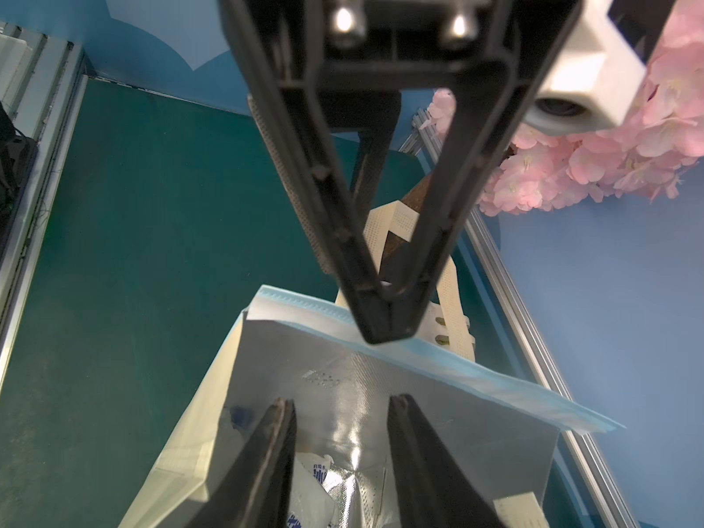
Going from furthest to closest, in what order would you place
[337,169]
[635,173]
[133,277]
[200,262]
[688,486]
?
[688,486]
[200,262]
[133,277]
[635,173]
[337,169]

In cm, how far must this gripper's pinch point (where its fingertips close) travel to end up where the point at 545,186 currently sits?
30.8

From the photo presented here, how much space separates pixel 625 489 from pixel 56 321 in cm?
79.1

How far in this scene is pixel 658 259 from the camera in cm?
45.9

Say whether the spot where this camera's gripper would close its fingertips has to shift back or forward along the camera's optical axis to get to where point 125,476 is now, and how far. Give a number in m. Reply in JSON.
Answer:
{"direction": "forward", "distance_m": 0.178}

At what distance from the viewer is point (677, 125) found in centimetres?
21.7

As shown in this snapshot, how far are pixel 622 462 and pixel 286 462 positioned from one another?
63.1 cm

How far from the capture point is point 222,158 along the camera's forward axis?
0.501 metres

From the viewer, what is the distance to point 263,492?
0.068m

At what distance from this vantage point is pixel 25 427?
257 mm

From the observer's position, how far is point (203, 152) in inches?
19.20

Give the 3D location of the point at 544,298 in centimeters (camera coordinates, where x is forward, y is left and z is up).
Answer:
(58.5, -36.3, -6.0)

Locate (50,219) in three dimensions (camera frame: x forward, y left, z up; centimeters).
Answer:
(33.5, 36.4, 5.0)

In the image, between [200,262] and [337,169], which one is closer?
[337,169]

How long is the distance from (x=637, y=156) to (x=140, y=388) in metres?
0.508

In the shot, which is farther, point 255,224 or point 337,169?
point 255,224

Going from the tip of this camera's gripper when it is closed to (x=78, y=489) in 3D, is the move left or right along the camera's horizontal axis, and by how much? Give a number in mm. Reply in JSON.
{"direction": "left", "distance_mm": 235}

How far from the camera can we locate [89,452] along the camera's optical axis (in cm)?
27.0

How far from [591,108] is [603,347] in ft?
1.896

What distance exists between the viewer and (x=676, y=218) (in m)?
0.445

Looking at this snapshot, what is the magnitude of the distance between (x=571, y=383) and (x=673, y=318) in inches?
6.85

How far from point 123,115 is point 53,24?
0.171 meters

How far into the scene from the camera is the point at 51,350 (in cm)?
28.7

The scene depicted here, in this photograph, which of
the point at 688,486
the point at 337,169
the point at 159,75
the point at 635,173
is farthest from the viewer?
the point at 159,75

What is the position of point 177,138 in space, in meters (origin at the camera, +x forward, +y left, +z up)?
(0.476, 0.295, 0.198)

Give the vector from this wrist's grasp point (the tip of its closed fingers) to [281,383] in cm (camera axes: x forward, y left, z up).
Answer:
(13.3, 5.0, -4.0)

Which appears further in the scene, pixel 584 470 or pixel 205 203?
pixel 584 470
